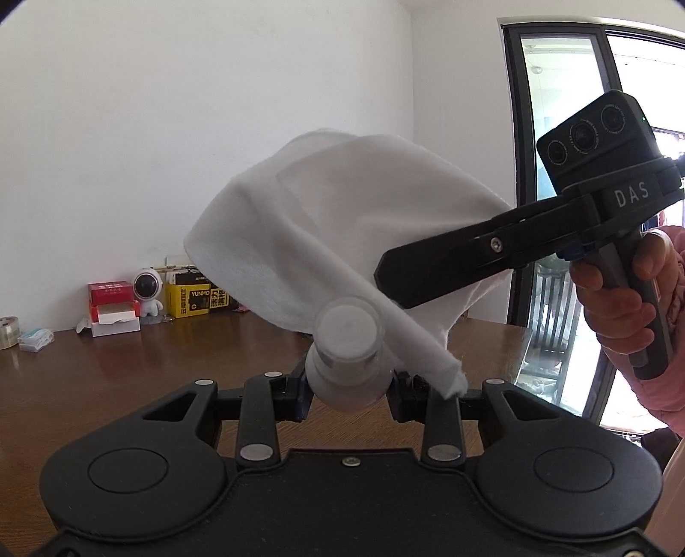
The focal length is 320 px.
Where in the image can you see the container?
[348, 369]

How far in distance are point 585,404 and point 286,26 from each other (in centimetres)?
225.6

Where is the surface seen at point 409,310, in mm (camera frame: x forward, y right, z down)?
(94, 17, 8)

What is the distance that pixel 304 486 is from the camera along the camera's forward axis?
5.2 cm

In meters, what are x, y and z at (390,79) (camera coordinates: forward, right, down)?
(1.369, 0.200, -1.027)

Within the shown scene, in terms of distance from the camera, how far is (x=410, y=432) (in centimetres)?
32.4

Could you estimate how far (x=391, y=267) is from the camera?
0.090 meters

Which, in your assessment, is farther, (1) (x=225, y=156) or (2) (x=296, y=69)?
(2) (x=296, y=69)

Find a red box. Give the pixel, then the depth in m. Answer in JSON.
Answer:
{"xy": [112, 300], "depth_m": 0.539}

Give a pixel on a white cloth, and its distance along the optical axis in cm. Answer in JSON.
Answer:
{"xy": [343, 240], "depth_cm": 9.7}

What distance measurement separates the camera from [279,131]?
94.7 cm

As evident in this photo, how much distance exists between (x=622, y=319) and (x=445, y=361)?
0.389 ft

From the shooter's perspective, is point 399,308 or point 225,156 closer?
point 399,308

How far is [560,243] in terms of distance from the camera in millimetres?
82

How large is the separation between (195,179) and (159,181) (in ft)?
0.352

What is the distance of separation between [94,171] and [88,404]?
55.4 centimetres

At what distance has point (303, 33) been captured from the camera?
3.024 ft

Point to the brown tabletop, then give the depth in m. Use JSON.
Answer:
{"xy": [129, 364], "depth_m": 0.417}

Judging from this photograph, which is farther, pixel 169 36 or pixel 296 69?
pixel 296 69

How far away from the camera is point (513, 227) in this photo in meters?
0.086

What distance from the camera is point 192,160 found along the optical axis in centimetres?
74.1
